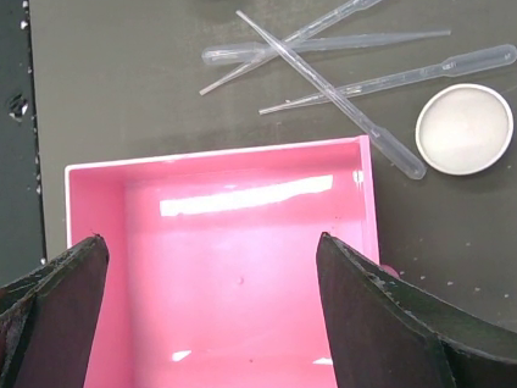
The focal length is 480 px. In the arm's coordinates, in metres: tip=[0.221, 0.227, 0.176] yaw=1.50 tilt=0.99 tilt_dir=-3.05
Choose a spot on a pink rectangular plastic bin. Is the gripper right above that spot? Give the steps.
Pink rectangular plastic bin: pixel (211, 353)
Spot straight below the gripper: (275, 242)
Gap right in the image: about -0.043 m
Gap up in the image: about -0.072 m
Image right, in the arm's axes = (cos(yaw), sin(yaw)) = (cos(1.50), sin(1.50)) = (0.071, 0.997)
Image up, in the arm's axes = (-sin(yaw), cos(yaw)) = (-0.997, 0.071)
Move = gap right * image right + gap up * image up = -0.043 * (0.071, 0.997) + (-0.072) * (-0.997, 0.071) = (0.069, -0.048) m
Target = tip + move = (0.221, 0.227) + (0.069, -0.048) = (0.290, 0.179) m
Length of the move = sqrt(0.069^2 + (-0.048)^2) = 0.084 m
Lined up (within 0.02 m)? 0.084 >= 0.02, so no
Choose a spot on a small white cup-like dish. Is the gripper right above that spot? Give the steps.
Small white cup-like dish: pixel (465, 123)
Spot straight below the gripper: (275, 242)
Gap right in the image: about 0.112 m
Gap up in the image: about 0.069 m
Image right, in the arm's axes = (cos(yaw), sin(yaw)) = (cos(1.50), sin(1.50)) = (0.071, 0.997)
Image up, in the arm's axes = (-sin(yaw), cos(yaw)) = (-0.997, 0.071)
Move = gap right * image right + gap up * image up = 0.112 * (0.071, 0.997) + 0.069 * (-0.997, 0.071) = (-0.061, 0.117) m
Target = tip + move = (0.221, 0.227) + (-0.061, 0.117) = (0.160, 0.344) m
Length of the move = sqrt((-0.061)^2 + 0.117^2) = 0.132 m
Lined up (within 0.02 m)? 0.132 >= 0.02, so no
